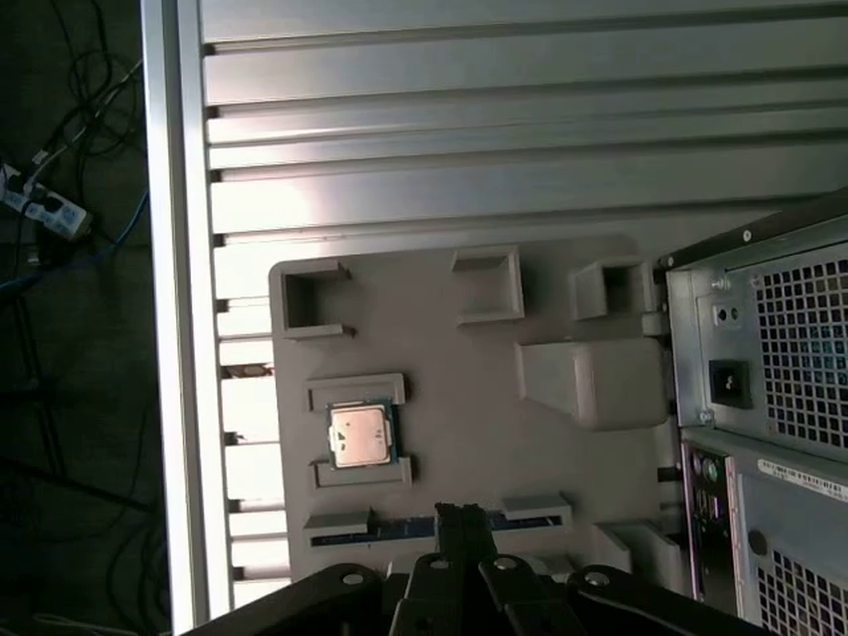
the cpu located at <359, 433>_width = 3 centimeters
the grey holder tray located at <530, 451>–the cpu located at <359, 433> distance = 10 centimeters
